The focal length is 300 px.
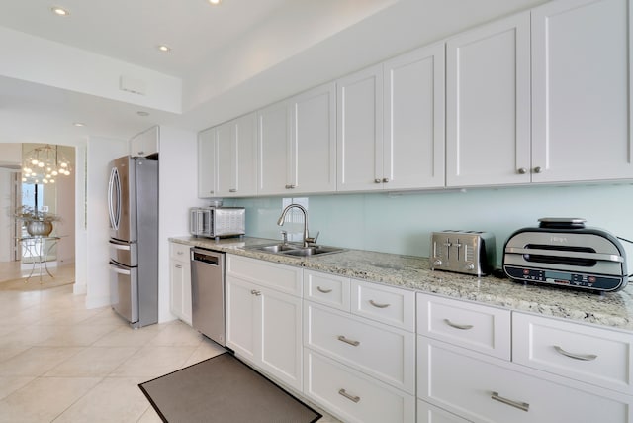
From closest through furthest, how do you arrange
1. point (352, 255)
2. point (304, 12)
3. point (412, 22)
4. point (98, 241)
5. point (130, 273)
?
point (412, 22) < point (304, 12) < point (352, 255) < point (130, 273) < point (98, 241)

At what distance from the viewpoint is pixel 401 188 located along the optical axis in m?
1.77

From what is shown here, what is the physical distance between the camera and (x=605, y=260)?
3.66 ft

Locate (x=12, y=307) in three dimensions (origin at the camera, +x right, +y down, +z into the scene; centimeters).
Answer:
(-389, 123, 387)

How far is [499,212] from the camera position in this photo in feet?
5.58

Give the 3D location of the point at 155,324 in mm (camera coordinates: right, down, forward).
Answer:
(-1752, 1229, 3295)

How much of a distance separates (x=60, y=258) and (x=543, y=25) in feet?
29.1

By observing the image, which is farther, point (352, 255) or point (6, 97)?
point (6, 97)

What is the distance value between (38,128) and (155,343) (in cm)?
308

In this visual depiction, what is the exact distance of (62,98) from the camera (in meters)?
2.56

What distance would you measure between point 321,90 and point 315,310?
4.94ft

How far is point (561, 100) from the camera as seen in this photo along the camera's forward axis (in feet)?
4.12

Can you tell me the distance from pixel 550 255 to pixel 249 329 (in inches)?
76.8

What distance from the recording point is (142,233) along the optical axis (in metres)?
3.22

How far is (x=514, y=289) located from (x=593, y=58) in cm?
96

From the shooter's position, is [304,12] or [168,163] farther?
[168,163]

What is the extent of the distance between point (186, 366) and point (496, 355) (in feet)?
7.43

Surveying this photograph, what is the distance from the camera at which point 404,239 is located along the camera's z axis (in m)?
2.09

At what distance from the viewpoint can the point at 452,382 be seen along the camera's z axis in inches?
49.8

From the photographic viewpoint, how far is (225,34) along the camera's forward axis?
7.27 ft

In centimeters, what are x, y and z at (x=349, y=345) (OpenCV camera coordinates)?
(18, 72, 163)

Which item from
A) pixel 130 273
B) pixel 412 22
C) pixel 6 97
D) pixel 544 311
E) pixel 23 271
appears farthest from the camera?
pixel 23 271

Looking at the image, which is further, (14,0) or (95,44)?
(95,44)
